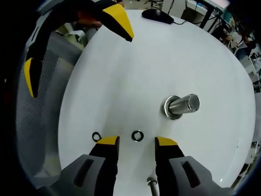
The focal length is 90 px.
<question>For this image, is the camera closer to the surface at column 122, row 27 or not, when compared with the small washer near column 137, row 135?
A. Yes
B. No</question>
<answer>A. Yes</answer>
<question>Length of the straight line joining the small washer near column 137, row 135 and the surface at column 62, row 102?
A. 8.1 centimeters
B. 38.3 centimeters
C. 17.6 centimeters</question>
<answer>C. 17.6 centimeters</answer>
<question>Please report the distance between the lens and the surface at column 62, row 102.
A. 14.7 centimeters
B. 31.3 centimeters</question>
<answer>A. 14.7 centimeters</answer>
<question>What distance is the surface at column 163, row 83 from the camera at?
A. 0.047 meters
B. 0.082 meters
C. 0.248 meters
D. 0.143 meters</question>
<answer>D. 0.143 meters</answer>
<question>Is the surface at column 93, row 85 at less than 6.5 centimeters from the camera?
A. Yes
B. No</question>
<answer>B. No</answer>
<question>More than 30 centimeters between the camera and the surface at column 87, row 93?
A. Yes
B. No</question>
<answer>B. No</answer>
